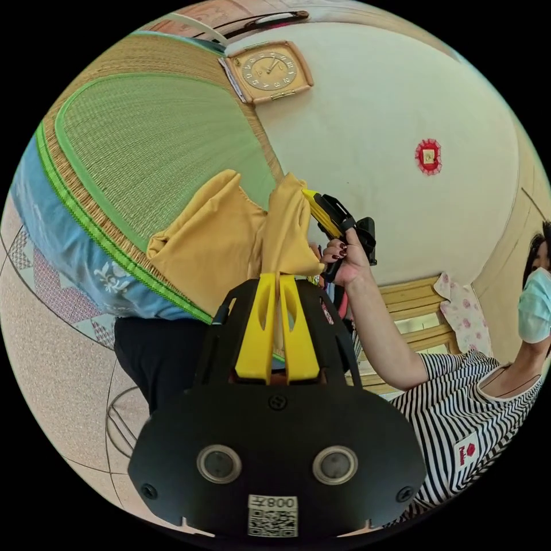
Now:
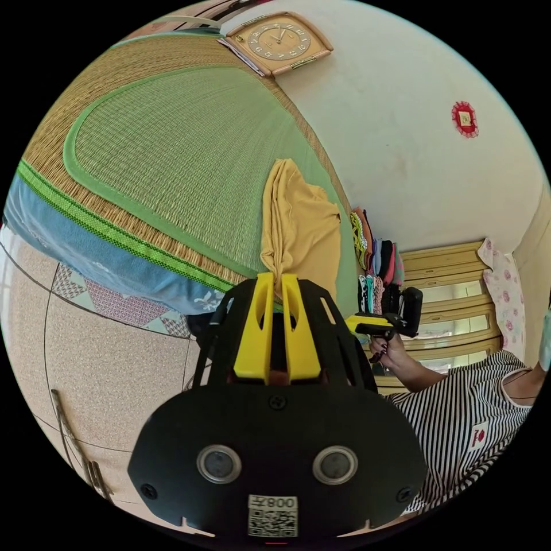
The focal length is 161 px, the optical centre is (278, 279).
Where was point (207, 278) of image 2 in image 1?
[103, 240]
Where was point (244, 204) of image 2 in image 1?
[171, 192]
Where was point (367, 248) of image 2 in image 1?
[318, 282]
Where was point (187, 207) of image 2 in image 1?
[113, 175]
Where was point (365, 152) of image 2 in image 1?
[325, 188]
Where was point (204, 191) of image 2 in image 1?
[135, 168]
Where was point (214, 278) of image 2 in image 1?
[110, 244]
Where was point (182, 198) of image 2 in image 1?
[113, 167]
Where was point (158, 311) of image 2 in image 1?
[90, 312]
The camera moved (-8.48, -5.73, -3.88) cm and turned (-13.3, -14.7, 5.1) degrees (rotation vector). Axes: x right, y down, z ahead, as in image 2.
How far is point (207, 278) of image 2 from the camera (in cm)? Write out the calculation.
In image 1: (103, 240)
Lens distortion: too large to triangulate
Depth by eye: about 18.9 cm
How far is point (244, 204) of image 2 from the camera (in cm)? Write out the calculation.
In image 1: (171, 192)
Lens distortion: too large to triangulate
Depth by eye: about 26.2 cm
